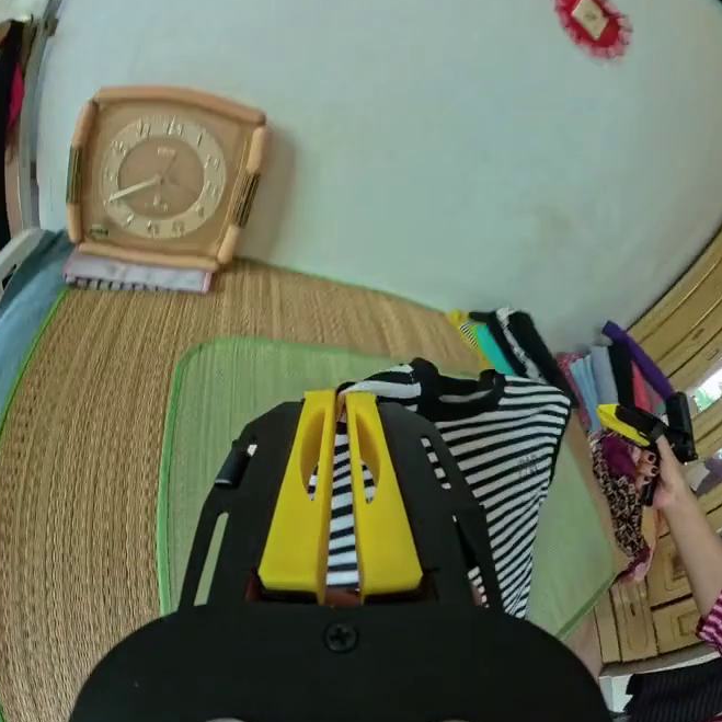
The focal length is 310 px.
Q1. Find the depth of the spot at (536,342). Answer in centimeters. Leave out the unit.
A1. 104.6

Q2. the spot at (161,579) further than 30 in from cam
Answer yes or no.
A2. No.

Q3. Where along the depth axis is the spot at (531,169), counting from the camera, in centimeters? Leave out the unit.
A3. 85.4

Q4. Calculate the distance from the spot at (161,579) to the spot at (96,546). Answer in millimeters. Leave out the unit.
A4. 113

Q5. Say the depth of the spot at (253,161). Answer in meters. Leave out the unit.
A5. 0.628

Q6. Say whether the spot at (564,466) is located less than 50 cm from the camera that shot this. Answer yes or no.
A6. No.

